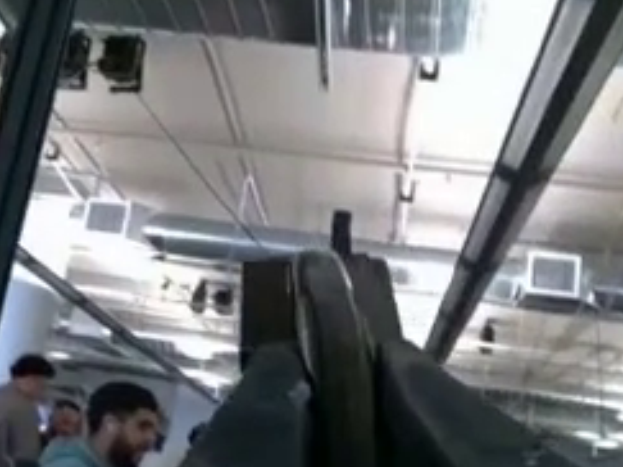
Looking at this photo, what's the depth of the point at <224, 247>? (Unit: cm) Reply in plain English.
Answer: The point at <224, 247> sits about 422.3 centimetres away.
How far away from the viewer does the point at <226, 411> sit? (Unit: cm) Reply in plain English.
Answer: Depth: 8.3 centimetres.
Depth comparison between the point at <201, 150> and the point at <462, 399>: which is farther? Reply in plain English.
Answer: the point at <201, 150>
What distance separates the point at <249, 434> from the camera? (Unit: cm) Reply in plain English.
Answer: Looks like 7.7 centimetres.
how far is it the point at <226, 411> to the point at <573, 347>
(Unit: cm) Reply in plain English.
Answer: About 465.7 centimetres.
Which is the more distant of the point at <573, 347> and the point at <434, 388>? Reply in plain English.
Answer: It's the point at <573, 347>.
